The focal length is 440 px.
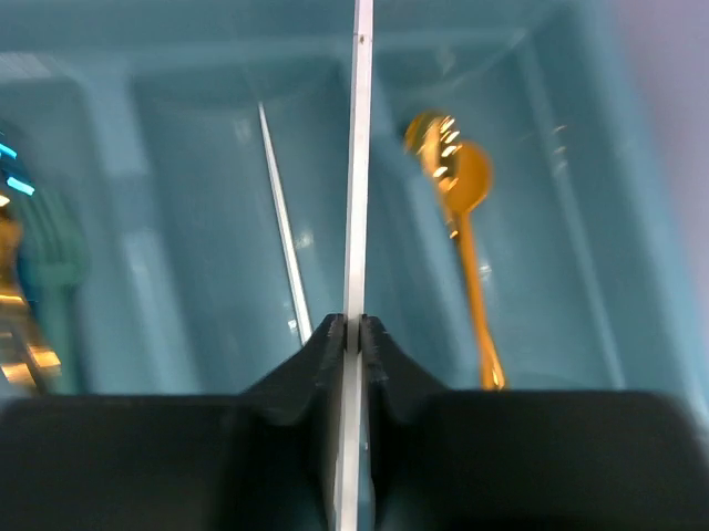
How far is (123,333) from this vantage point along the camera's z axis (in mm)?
208

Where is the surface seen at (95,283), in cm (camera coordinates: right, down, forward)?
(-12.2, 1.0, 20.7)

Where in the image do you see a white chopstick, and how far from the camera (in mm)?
(359, 166), 132 mm

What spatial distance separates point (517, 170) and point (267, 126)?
157 millimetres

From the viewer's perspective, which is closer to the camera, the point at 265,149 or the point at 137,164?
the point at 137,164

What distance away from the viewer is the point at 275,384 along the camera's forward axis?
0.086 metres

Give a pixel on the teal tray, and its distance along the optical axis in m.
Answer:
(199, 199), 0.228 m

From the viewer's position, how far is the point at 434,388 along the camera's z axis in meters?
0.084

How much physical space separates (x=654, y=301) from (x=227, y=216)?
9.22 inches

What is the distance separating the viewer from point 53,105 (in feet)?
0.615

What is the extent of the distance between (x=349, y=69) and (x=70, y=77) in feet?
0.405

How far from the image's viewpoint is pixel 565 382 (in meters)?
0.272

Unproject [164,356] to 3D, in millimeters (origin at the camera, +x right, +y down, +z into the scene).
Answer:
(-68, 34, 158)

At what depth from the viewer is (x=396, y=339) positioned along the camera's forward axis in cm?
23.5

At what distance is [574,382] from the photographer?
0.269m

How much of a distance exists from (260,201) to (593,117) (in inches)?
7.46

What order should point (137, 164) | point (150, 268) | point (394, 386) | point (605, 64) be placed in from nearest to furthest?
point (394, 386)
point (150, 268)
point (137, 164)
point (605, 64)

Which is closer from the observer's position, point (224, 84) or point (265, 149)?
point (224, 84)

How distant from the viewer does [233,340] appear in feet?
0.746
